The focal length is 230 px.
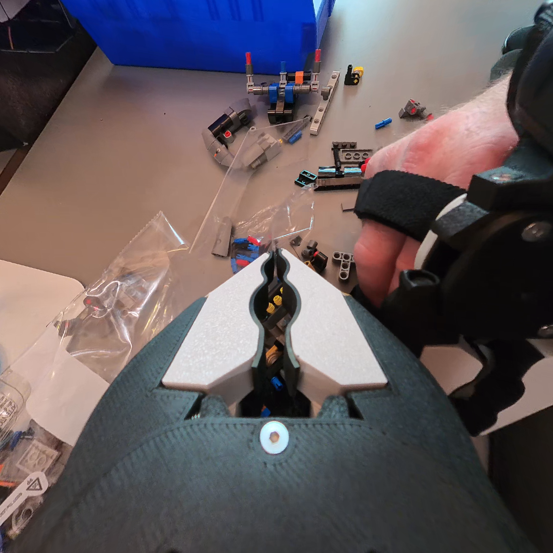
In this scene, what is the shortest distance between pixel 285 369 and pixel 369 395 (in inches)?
1.10

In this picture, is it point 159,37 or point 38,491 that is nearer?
point 38,491

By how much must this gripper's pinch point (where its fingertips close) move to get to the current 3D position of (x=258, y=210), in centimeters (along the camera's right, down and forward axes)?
(-1.8, -4.8, 7.2)

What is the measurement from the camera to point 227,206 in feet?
0.751

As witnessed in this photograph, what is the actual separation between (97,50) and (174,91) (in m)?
0.168

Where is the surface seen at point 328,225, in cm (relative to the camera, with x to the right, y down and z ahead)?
(4.7, -4.7, 21.1)

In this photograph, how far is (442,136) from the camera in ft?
0.314

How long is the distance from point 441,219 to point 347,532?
78 mm

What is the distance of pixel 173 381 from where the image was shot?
0.210 feet

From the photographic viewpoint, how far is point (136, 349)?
182mm

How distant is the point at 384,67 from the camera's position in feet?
0.851

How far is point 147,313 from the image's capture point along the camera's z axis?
199mm

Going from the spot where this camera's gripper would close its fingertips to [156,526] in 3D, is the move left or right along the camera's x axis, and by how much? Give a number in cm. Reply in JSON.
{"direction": "left", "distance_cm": 2.0}

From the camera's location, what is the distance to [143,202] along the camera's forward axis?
0.797ft

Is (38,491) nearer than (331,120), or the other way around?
(38,491)

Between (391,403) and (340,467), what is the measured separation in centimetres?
2.2

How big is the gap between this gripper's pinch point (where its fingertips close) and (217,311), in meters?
0.074

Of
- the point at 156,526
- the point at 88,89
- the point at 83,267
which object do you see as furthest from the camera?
the point at 88,89

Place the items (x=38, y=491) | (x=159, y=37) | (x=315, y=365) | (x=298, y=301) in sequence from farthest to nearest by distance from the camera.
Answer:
1. (x=159, y=37)
2. (x=38, y=491)
3. (x=298, y=301)
4. (x=315, y=365)

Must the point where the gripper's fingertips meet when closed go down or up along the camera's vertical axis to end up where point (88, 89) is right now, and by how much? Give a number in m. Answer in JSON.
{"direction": "up", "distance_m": 0.234}

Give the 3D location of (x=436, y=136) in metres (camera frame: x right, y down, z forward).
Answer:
(0.067, -0.059, 0.097)

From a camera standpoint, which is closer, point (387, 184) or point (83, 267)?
point (387, 184)

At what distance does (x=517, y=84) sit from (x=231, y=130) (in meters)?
0.246

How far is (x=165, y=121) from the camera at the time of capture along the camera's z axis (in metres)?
0.274

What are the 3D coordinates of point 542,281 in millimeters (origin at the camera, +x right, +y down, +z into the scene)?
(76, 1, 66)

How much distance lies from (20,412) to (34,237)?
0.582 feet

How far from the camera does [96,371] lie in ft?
0.523
